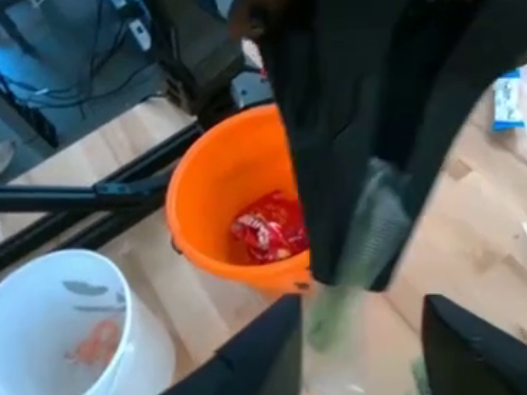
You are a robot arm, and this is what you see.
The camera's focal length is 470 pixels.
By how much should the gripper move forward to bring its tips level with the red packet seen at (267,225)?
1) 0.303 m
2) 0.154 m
1) 0.303 m
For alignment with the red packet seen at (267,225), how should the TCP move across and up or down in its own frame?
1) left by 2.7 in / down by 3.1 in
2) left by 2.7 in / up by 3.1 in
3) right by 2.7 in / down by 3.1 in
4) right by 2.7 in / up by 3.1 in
1) left by 2.7 in / down by 3.1 in
